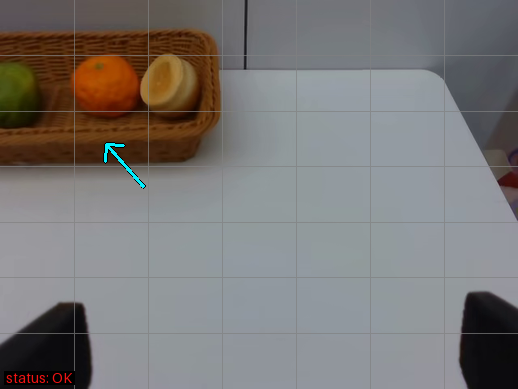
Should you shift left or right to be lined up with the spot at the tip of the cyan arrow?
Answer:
Left.
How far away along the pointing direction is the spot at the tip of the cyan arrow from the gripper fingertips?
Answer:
39.5 cm.
